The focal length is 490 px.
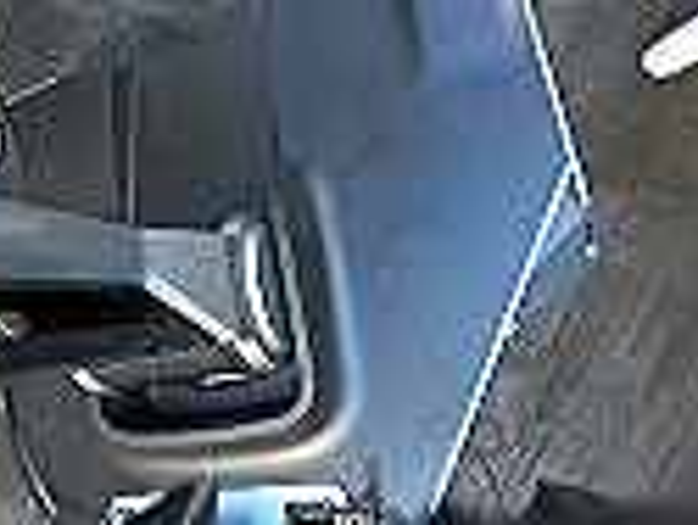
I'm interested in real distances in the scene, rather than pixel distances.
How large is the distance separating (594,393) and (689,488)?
161 millimetres

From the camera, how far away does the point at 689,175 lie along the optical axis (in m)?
0.707

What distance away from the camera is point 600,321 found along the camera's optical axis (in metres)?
0.723

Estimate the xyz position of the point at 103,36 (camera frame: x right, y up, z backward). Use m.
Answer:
(-0.436, 0.404, -0.821)

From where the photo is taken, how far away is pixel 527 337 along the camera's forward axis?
72.9cm

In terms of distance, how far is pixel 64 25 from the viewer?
32.88 inches

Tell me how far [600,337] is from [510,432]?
0.182m

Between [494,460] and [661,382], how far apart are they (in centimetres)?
24.7

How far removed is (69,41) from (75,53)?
0.085 ft

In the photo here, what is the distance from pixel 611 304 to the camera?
2.374 feet

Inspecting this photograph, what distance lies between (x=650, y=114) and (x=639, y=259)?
0.645ft

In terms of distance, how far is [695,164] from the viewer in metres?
0.704

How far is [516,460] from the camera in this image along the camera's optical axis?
2.392ft

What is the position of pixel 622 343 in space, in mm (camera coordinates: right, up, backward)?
(375, -112, -722)

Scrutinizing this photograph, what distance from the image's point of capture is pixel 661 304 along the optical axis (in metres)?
0.714

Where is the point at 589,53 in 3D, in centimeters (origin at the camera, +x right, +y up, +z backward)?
(31.8, 28.0, -69.6)

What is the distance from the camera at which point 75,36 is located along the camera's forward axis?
2.724ft
